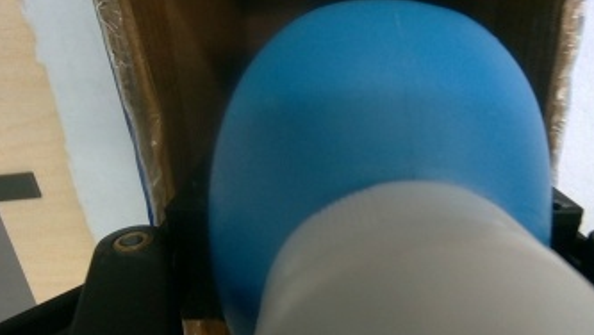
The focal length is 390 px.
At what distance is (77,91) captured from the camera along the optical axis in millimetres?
255

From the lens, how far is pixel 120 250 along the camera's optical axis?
0.085 m

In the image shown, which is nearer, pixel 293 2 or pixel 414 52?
pixel 414 52

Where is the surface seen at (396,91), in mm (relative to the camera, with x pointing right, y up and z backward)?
(20, 15, -76)

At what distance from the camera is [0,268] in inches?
44.23

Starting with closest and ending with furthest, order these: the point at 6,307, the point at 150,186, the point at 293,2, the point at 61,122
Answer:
the point at 150,186 < the point at 293,2 < the point at 61,122 < the point at 6,307

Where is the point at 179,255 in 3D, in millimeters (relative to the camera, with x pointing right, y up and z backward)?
(-28, -21, -94)

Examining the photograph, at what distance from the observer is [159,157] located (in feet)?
0.310

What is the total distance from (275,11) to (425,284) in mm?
205

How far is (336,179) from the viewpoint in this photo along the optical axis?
0.076m

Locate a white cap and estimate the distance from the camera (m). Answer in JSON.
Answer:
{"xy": [436, 282], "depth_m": 0.054}

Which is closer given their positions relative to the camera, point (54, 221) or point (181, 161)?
point (181, 161)

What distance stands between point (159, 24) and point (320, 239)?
0.229ft

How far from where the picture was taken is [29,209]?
1.018 ft

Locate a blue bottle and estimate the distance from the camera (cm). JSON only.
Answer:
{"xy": [382, 111], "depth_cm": 7.6}

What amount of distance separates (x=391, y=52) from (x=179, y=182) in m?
0.059

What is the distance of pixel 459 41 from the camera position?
0.081 metres

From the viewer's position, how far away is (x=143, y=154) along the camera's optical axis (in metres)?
0.091

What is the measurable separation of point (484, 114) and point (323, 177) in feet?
0.116
